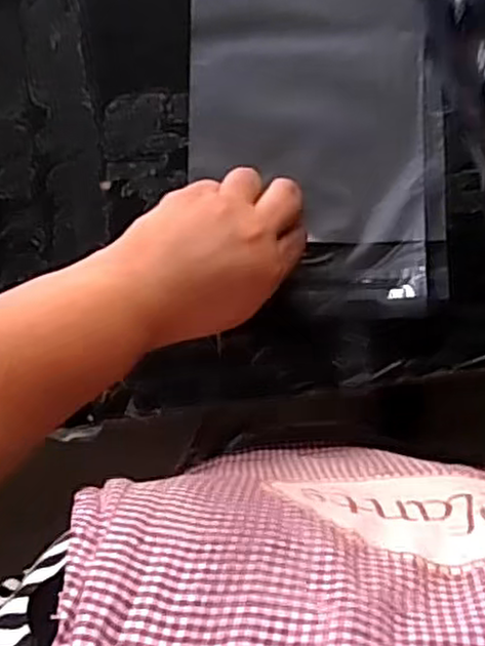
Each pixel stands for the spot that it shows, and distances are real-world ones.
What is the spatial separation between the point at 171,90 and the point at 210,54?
3.5cm

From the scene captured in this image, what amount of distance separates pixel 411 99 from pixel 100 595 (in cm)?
37.3

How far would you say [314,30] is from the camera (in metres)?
0.487

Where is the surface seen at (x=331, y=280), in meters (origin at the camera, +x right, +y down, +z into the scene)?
(0.057, -0.027, 0.474)

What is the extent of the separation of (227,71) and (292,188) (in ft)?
0.362

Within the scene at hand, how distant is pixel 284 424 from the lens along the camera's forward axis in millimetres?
1072

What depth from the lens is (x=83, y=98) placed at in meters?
0.487

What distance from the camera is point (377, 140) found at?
48.0 centimetres

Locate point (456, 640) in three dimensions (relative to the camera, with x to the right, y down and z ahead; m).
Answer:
(0.067, 0.099, 0.230)

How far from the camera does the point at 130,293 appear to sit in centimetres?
37.6

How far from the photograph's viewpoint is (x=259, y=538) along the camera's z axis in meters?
0.262

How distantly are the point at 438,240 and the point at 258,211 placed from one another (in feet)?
0.457

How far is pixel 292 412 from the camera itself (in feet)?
3.529

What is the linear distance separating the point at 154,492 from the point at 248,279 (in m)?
0.152

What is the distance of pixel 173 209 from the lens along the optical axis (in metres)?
0.406

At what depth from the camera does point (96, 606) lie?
225 mm

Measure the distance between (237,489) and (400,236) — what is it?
0.236 meters

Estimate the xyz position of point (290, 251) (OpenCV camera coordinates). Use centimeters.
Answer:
(2.7, -4.1, 41.9)
